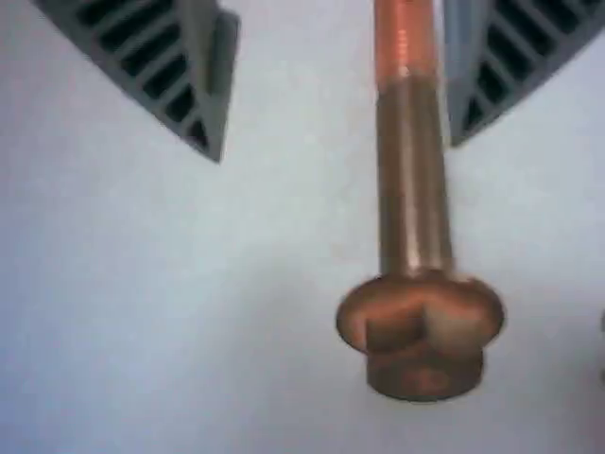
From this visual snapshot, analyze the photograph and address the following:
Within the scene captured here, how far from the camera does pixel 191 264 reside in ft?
0.55

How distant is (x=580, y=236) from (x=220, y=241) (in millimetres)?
125

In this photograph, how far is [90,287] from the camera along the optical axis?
17.7 cm

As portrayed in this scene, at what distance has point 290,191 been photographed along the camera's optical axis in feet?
0.48

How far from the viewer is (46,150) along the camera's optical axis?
0.14 meters

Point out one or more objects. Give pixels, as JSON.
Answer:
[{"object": "bolt", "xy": [413, 236]}]

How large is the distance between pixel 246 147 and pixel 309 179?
0.02 metres

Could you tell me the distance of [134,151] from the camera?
0.14 m

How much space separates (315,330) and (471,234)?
0.07 metres

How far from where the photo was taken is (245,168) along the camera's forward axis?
143 mm

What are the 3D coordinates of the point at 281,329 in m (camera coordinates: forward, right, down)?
(0.181, -0.005, 0.045)

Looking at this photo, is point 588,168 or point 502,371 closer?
point 588,168

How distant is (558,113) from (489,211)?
3.6 cm

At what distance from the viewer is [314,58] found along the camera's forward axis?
0.403 feet

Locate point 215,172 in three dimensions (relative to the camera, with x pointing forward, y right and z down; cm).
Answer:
(14.5, -2.6, -1.6)

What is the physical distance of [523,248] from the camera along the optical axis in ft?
0.49

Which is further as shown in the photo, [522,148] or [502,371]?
[502,371]
